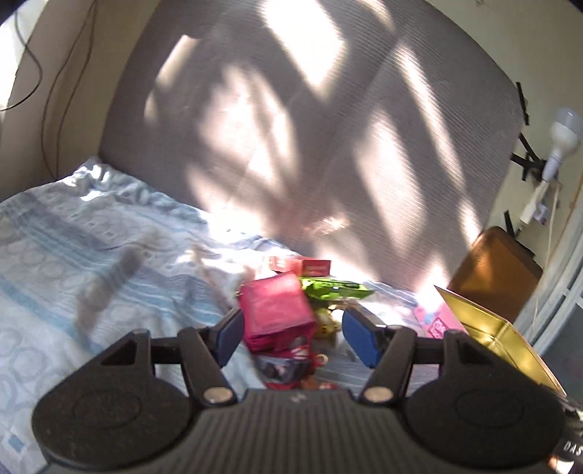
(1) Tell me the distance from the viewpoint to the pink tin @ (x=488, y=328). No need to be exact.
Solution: 0.56 m
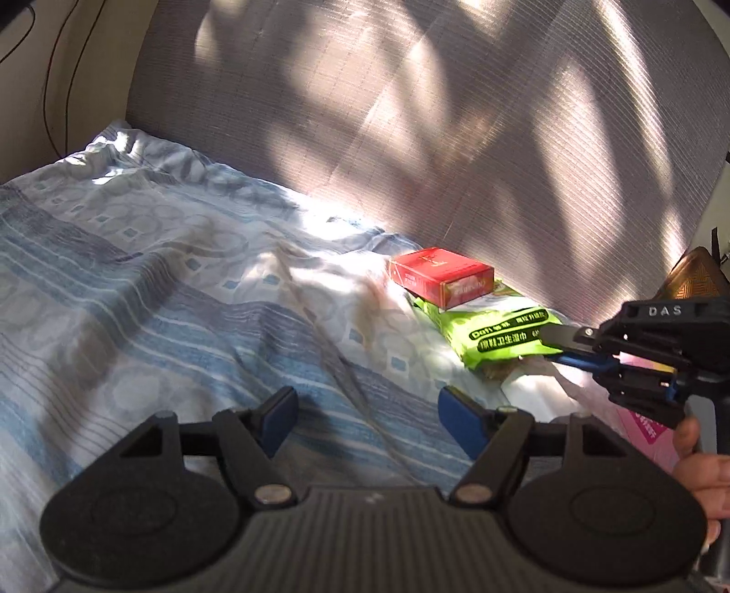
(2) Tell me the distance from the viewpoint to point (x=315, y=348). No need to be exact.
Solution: 0.18 m
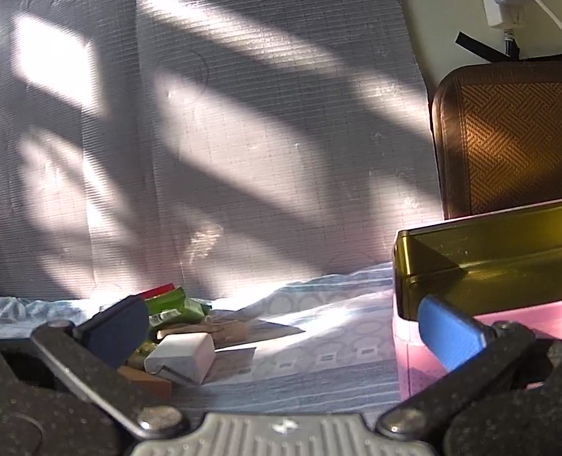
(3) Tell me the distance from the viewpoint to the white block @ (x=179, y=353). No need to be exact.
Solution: 0.32 m
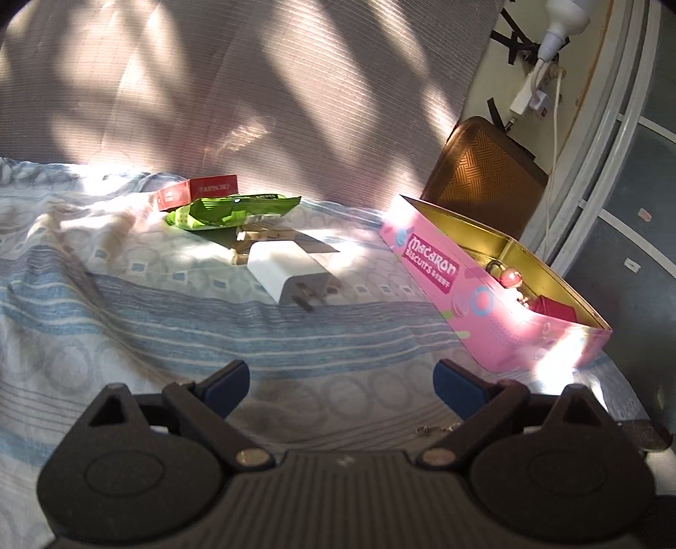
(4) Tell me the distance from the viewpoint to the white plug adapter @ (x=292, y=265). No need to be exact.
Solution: 0.24 m
